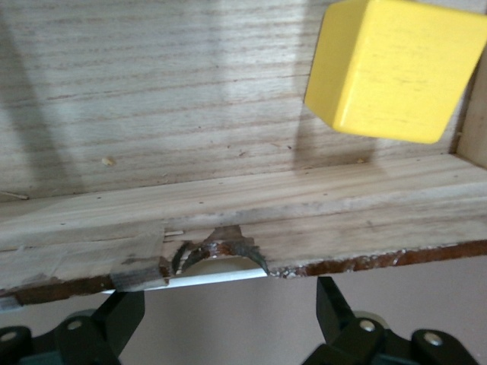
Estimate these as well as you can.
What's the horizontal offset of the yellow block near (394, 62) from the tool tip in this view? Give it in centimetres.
right by 6.6
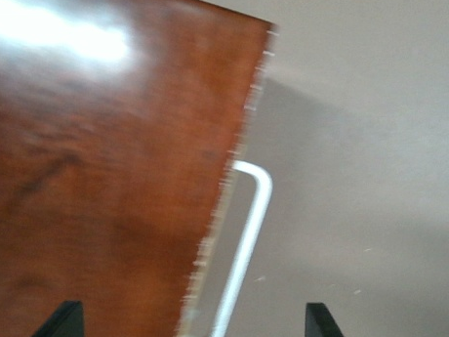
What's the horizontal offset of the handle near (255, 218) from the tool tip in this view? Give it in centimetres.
right by 5.5
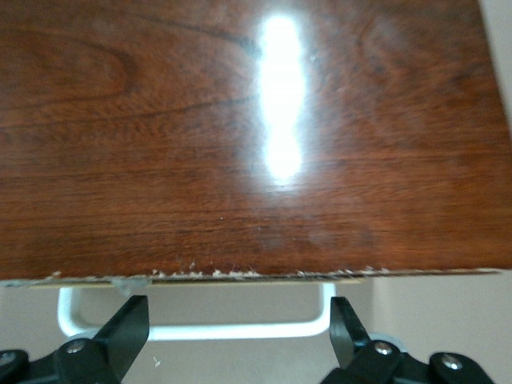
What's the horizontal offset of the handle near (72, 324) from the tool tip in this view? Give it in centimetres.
left by 10.6
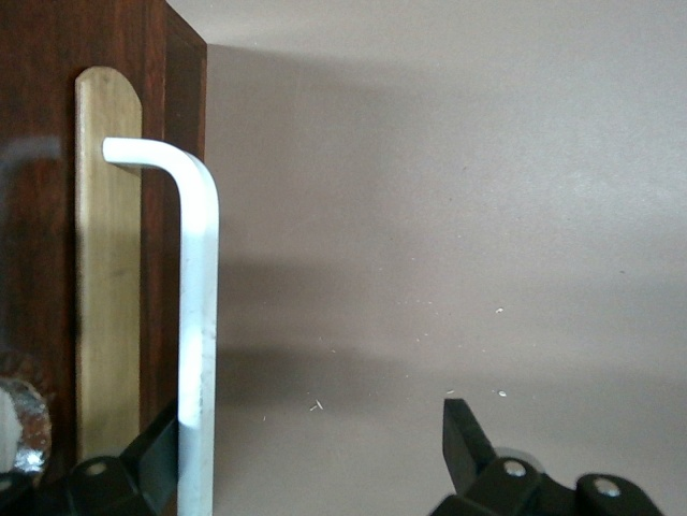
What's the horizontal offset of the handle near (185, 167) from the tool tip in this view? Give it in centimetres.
left by 3.9
